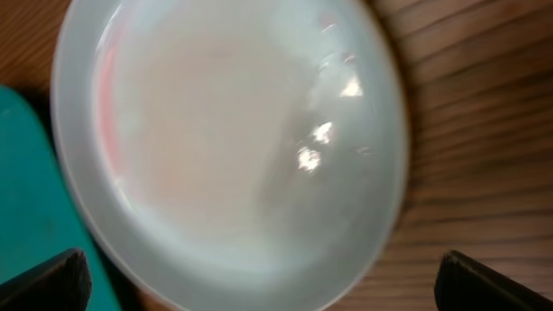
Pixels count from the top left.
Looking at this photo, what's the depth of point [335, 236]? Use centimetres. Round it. 17 cm
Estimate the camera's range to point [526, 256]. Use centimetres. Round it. 15 cm
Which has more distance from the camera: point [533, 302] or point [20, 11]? point [20, 11]
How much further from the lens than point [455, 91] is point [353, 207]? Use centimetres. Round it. 2 cm
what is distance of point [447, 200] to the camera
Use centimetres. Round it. 16 cm
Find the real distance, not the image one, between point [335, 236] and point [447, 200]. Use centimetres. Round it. 5 cm
